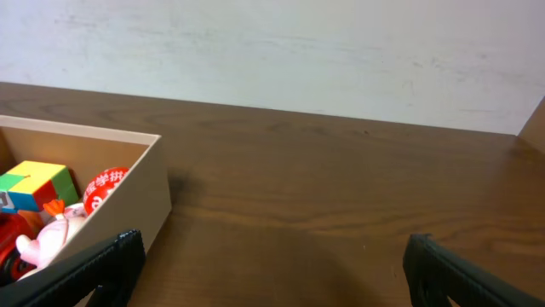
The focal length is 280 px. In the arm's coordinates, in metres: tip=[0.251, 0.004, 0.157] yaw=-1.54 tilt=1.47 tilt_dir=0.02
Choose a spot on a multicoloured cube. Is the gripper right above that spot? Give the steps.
Multicoloured cube: at (37, 182)
Spot straight below the gripper: below the picture
Offset right in the picture: about -0.237 m
Offset up in the picture: about 0.162 m
Picture right, in the arm's axes = (cos(yaw), sin(yaw)) = (cos(-1.54), sin(-1.54)) = (0.031, -1.000)
Picture up, in the arm's axes = (-sin(yaw), cos(yaw)) = (1.000, 0.031)
Move = offset right * picture right + offset up * picture up = -0.237 * (0.031, -1.000) + 0.162 * (1.000, 0.031) = (0.155, 0.242) m
Goal = tip + move = (0.251, 0.004) + (0.155, 0.242) = (0.406, 0.246) m
Distance to move = sqrt(0.155^2 + 0.242^2) = 0.287 m
Lined up (within 0.02 m)? 0.287 >= 0.02, so no
